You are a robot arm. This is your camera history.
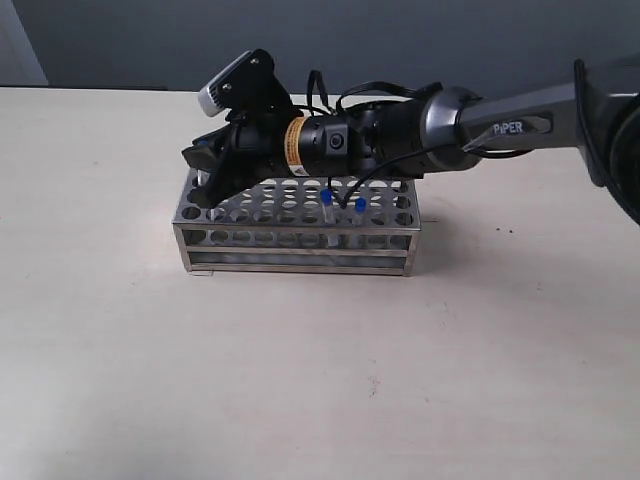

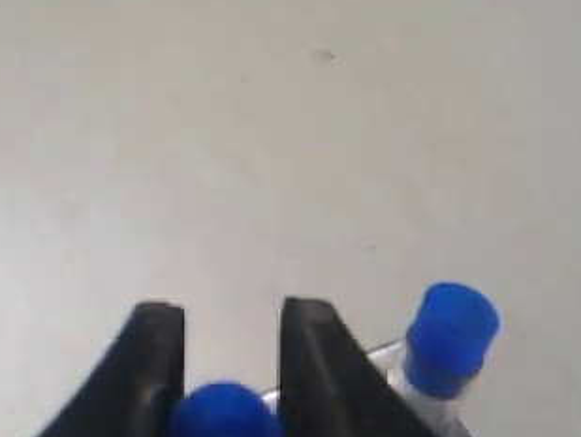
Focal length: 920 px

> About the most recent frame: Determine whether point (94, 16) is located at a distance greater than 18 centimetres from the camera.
yes
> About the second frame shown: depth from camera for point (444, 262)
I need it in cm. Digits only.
30.6
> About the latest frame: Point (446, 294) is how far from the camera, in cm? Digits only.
14.9
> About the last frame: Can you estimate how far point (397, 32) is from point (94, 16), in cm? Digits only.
12.9
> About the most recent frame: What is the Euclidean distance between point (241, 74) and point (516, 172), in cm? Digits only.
11.1
